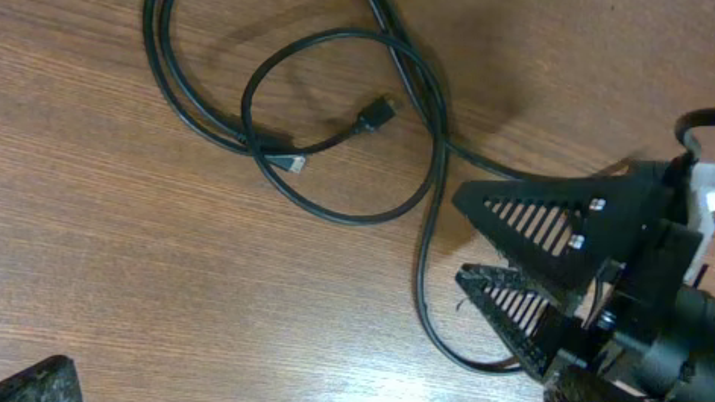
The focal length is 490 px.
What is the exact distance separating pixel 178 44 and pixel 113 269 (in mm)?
142

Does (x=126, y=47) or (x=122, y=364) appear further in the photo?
(x=122, y=364)

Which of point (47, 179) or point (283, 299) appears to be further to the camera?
point (283, 299)

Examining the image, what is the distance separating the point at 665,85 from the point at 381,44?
24.2 centimetres

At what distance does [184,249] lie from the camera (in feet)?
1.000

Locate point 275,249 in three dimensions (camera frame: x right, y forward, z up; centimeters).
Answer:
(-5.5, 32.4, -3.2)

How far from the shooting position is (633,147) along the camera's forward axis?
40.5cm

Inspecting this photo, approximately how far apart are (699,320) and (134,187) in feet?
0.981

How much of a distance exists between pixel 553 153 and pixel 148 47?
0.293 m

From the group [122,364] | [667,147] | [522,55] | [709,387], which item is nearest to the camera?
[709,387]

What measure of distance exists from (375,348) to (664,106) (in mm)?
299

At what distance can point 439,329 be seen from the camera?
1.218 feet

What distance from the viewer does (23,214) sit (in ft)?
0.896

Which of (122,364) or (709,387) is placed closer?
(709,387)

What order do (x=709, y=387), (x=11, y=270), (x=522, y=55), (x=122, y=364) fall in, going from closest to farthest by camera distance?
(x=709, y=387), (x=11, y=270), (x=122, y=364), (x=522, y=55)

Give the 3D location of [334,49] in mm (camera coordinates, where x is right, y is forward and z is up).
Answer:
(-15, 319, 97)

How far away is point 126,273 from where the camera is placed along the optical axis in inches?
11.64

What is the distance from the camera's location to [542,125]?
1.232 feet

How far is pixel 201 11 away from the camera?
11.45 inches

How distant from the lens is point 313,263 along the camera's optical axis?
13.11 inches

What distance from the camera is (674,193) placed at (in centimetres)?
26.4

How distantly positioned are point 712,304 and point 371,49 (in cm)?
23.2

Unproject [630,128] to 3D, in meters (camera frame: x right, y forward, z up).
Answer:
(0.214, 0.402, 0.057)
